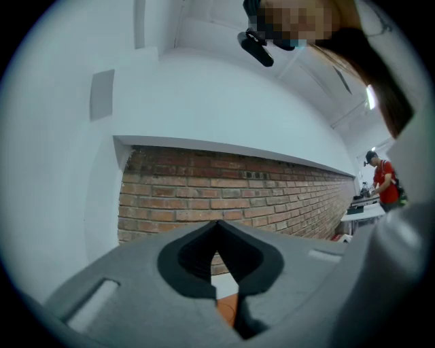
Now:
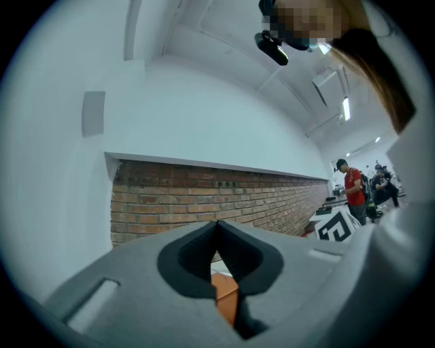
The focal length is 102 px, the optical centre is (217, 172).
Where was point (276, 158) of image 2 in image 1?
[309, 147]
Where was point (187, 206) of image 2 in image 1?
[210, 200]
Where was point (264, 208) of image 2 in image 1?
[297, 205]
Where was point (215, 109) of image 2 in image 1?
[237, 91]
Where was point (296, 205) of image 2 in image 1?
[328, 203]
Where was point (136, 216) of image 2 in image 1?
[148, 211]
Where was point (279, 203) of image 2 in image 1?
[313, 200]
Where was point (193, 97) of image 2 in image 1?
[212, 80]
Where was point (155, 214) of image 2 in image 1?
[170, 209]
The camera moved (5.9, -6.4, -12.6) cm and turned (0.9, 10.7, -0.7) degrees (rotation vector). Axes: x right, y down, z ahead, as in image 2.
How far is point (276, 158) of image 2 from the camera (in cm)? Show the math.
In image 1: (309, 147)
Lens distortion: too large to triangulate
Depth ≈ 107.8 cm
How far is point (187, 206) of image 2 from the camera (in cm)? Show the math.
In image 1: (210, 200)
Lens distortion: small
With the camera's turn undone = (210, 200) rotated by (-0.9, -10.7, 0.7) degrees = (190, 202)
Disparity in y = 202 − 206 = -4 px, too small to triangulate
Depth ≈ 63.5 cm
